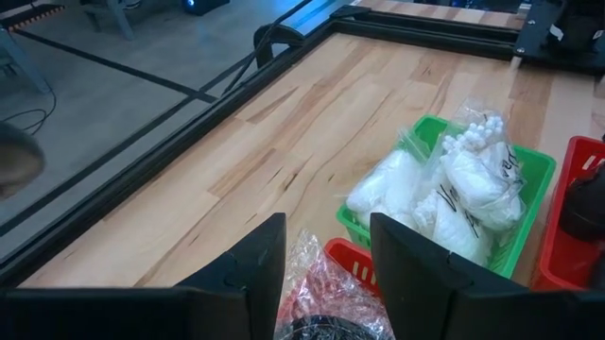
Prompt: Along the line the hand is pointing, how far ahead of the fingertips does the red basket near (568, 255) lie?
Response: The approach depth from the fingertips to the red basket near (568, 255) is about 10.7 centimetres.

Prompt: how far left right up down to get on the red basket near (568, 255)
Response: The planar move that aligns the end effector with the red basket near (568, 255) is 19.8 centimetres to the right and 8.8 centimetres down.

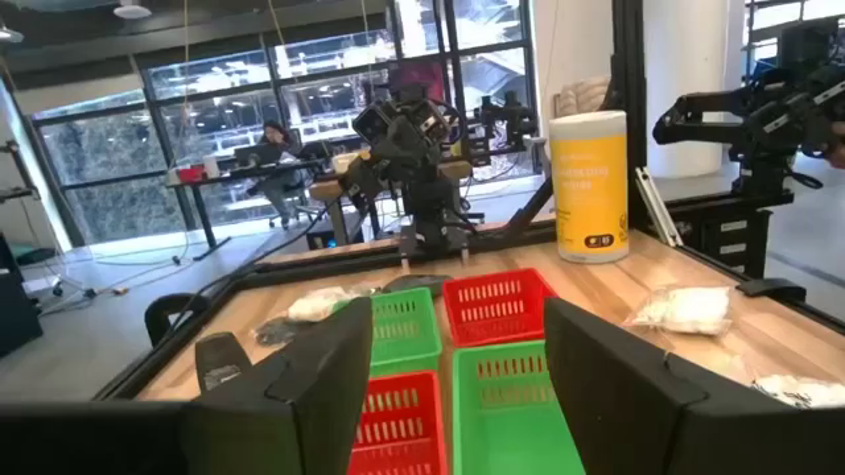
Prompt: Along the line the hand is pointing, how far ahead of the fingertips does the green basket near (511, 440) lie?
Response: The approach depth from the fingertips to the green basket near (511, 440) is about 16.5 centimetres.

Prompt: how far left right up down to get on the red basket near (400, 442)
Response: The planar move that aligns the end effector with the red basket near (400, 442) is 3.1 centimetres to the left and 21.8 centimetres down.

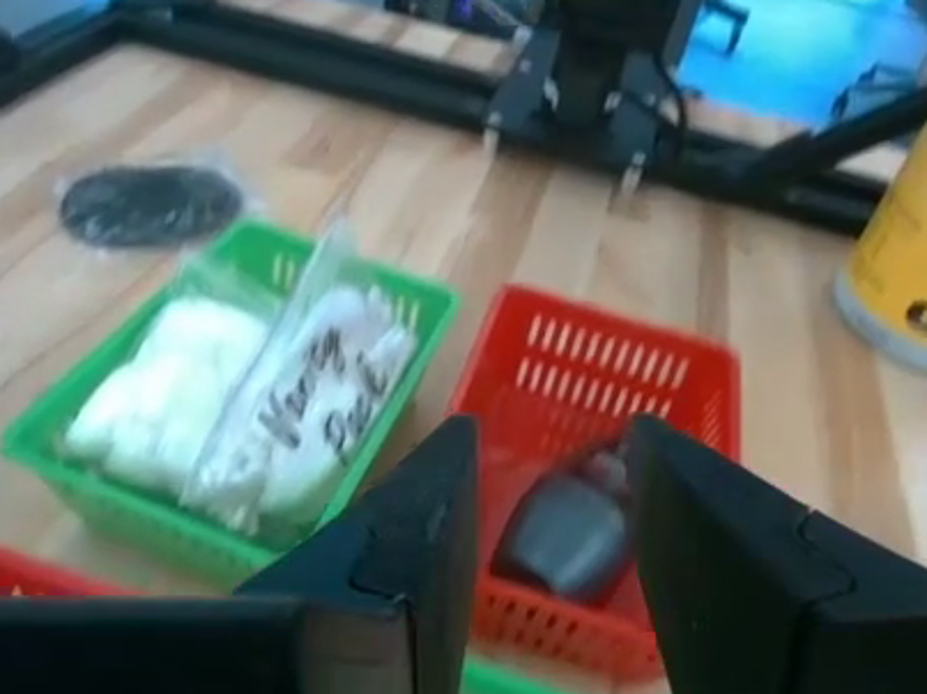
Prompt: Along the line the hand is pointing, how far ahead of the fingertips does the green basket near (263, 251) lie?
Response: The approach depth from the fingertips to the green basket near (263, 251) is about 24.3 centimetres.

